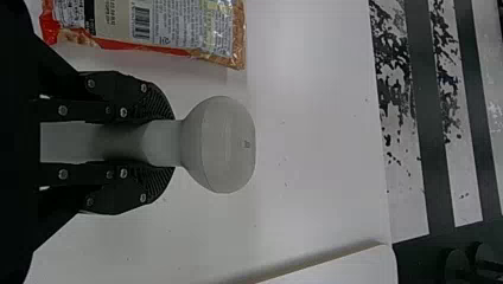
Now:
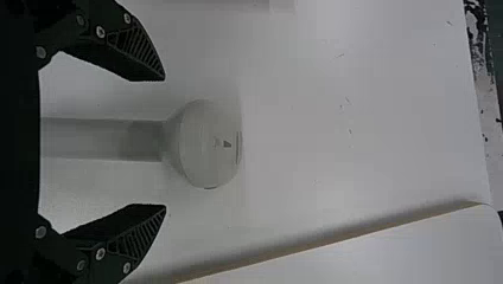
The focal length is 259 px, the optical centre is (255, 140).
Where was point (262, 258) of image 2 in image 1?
out of view
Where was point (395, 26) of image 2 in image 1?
[326, 101]
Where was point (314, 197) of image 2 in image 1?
[253, 240]
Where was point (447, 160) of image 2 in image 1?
[360, 208]
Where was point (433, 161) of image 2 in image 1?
[349, 209]
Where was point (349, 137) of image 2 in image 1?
[284, 190]
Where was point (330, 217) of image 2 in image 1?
[265, 257]
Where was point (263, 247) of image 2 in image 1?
out of view
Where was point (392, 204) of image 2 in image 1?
[315, 244]
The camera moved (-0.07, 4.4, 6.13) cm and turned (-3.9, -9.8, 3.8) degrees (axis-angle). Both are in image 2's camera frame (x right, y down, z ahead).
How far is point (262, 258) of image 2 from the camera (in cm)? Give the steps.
In image 1: out of view, so can't triangulate
Estimated depth ≈ 24.5 cm
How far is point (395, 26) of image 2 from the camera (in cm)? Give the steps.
In image 1: (326, 101)
Lens distortion: small
With the camera's turn undone = (326, 101) rotated by (3.9, 9.8, -3.8) degrees = (374, 73)
Disparity in y = 73 - 26 = 47 px
Pixels from centre = 73 - 140 = -67 px
Depth = (focal length * move down - pixels from centre * move ahead) / disparity = (259 * 4.4 - (-67) * 6.13) / 47 = (1139.6 - (-410.71)) / 47 = 1550.31 / 47 = 33.0 cm
